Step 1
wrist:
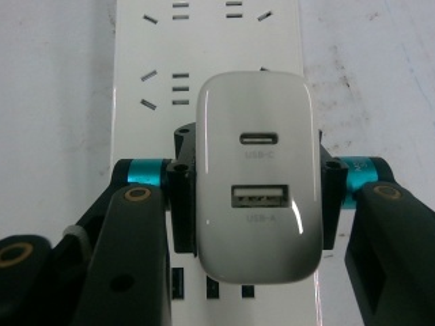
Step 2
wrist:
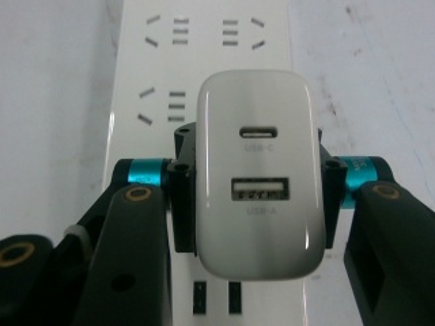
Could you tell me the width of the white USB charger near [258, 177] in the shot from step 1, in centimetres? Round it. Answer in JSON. {"result_cm": 3}
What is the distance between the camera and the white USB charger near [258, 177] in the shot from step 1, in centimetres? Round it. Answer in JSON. {"result_cm": 8}
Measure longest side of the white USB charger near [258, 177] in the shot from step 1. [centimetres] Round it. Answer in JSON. {"result_cm": 6}
